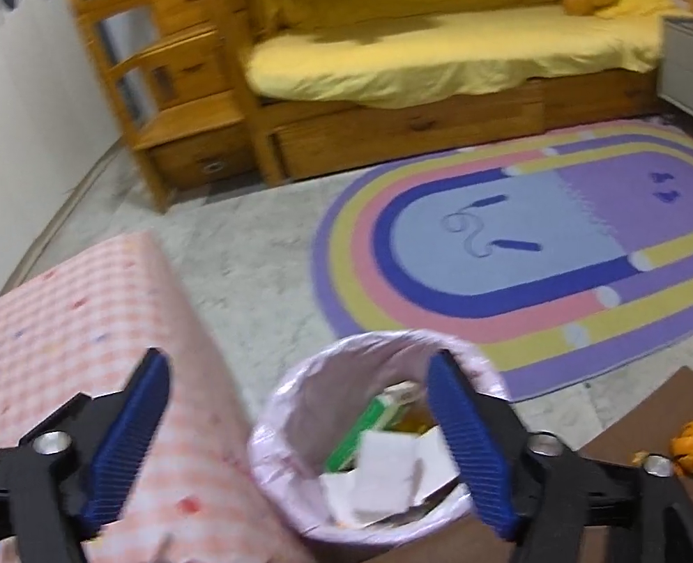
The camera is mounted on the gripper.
depth order the point at (x=585, y=176) vs the point at (x=408, y=161) - farther = The point at (x=408, y=161).
the point at (x=141, y=64) distance from lens = 138 centimetres.
distance camera to the point at (x=409, y=189) = 125 centimetres.
the point at (x=2, y=282) to the point at (x=511, y=93) dist = 194 centimetres.
